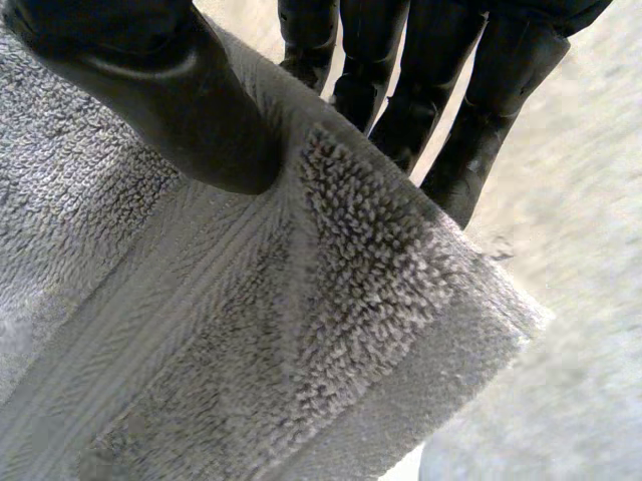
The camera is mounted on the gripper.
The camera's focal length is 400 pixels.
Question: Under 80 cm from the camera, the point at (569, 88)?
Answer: Yes.

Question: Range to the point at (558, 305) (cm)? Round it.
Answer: 62 cm.

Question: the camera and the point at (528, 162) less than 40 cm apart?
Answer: No.

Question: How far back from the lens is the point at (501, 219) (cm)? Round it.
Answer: 64 cm.

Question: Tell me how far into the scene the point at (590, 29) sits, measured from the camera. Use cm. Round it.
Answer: 55 cm.

